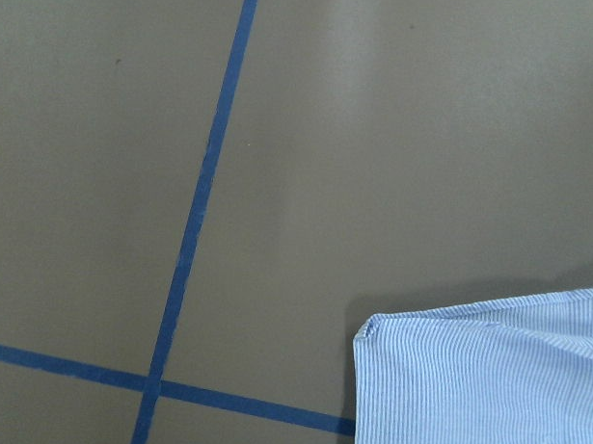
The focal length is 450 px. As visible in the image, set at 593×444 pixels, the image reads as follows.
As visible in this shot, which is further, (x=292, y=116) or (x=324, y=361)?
(x=292, y=116)

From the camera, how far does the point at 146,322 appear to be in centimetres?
28.7

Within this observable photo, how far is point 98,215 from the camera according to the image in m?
0.30

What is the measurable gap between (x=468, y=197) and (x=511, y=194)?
0.03 metres

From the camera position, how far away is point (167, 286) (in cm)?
29.1

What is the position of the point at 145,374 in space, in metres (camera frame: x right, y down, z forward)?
(-0.095, 0.096, 0.281)

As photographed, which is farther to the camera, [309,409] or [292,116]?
[292,116]

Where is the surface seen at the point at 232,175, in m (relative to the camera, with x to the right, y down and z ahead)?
(-0.043, -0.031, 0.305)

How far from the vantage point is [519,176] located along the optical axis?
0.31 meters

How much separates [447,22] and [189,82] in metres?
0.19

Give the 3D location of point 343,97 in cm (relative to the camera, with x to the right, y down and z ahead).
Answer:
(3.3, -8.8, 31.7)

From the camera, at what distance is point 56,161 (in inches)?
11.94

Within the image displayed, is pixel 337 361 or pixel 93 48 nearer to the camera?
pixel 337 361

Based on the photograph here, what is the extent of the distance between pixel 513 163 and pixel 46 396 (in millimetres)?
343

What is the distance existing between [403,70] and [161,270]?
21.8cm

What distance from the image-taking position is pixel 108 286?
0.29 m

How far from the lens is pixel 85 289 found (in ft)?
0.95

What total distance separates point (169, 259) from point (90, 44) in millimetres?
165

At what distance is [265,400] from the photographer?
281 mm

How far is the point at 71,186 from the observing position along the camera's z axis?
0.986ft

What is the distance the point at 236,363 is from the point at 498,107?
0.827 ft
